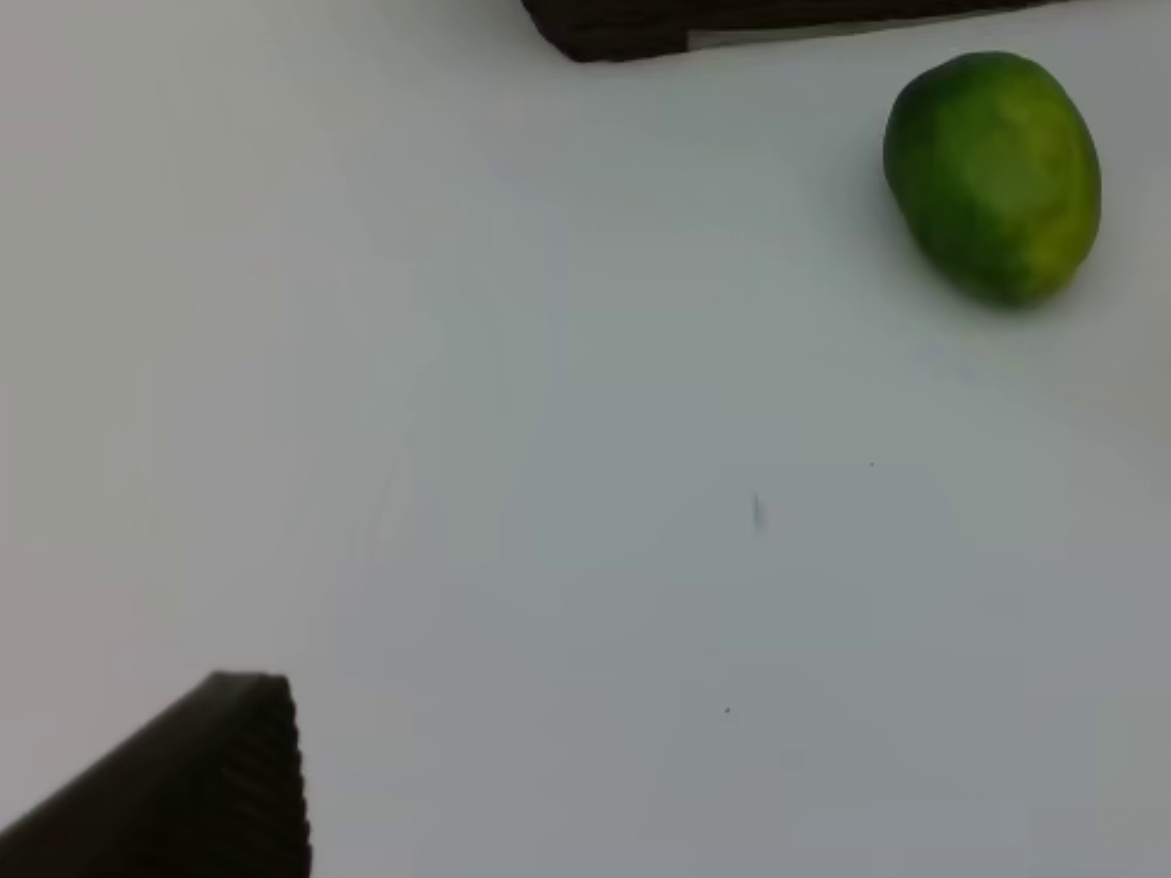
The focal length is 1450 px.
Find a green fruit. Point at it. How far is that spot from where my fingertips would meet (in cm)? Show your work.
Where the fingertips would meet: at (772, 711), depth ≈ 12.4 cm
Green fruit: at (994, 176), depth ≈ 43.9 cm
Ahead = object depth − fingertip depth = 43.9 − 12.4 = 31.5 cm
Right of the fingertips ≈ 7.6 cm
Down from the fingertips ≈ -8.4 cm
Straight-line distance = √(ahead² + right² + down²) = √(31.5² + 7.6² + (-8.4)²) = 33.5 cm
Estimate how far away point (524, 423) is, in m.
0.44
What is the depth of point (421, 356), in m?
0.45
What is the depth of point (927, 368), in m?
0.46
